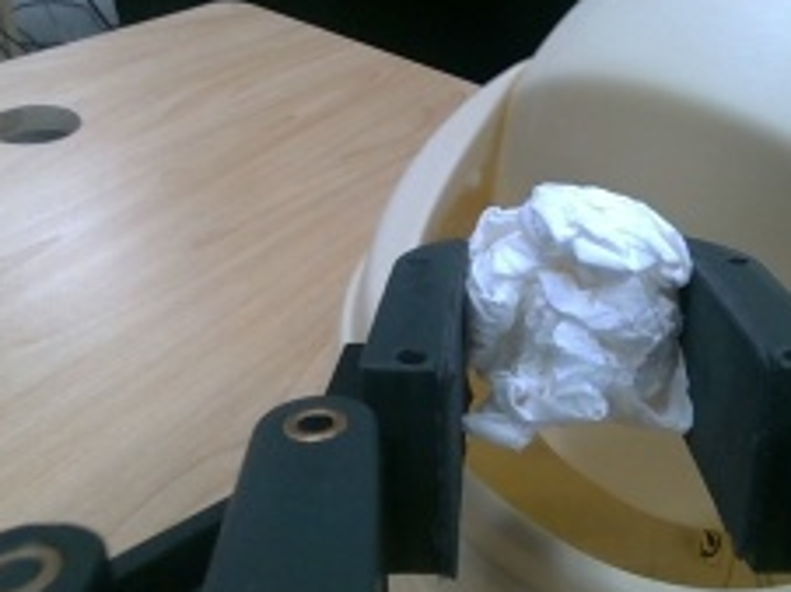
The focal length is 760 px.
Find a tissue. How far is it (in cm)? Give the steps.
Pixel: (579, 260)
Edge pixels: (579, 187), (579, 422)
Apparent size = 422 - 187 = 235 px
Actual size ≈ 3.0 cm
Depth = focal length × actual size / apparent size = 760 × 3.0 / 235 = 9.7 cm
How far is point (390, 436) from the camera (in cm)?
7.5
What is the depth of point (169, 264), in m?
0.358
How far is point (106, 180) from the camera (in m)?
0.403
